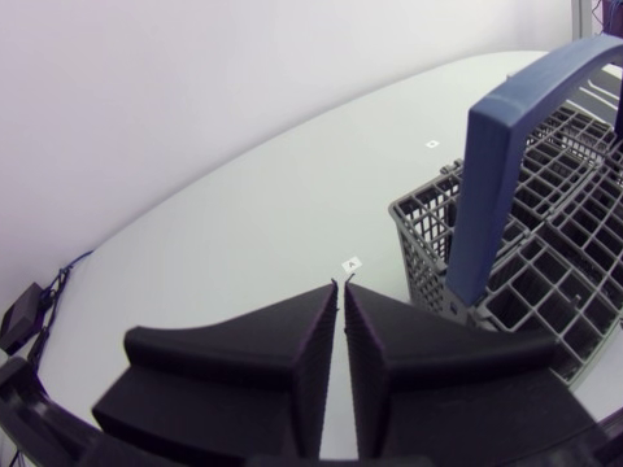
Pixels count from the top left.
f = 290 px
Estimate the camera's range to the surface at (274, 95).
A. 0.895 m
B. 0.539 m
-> B
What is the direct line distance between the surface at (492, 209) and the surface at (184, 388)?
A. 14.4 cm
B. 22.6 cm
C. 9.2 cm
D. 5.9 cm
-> C
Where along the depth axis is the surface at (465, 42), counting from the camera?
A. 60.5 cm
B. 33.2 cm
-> A
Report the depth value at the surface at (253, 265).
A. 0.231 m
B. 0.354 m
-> B
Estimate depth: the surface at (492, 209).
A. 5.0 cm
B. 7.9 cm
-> B
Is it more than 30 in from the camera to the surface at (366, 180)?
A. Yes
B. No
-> B
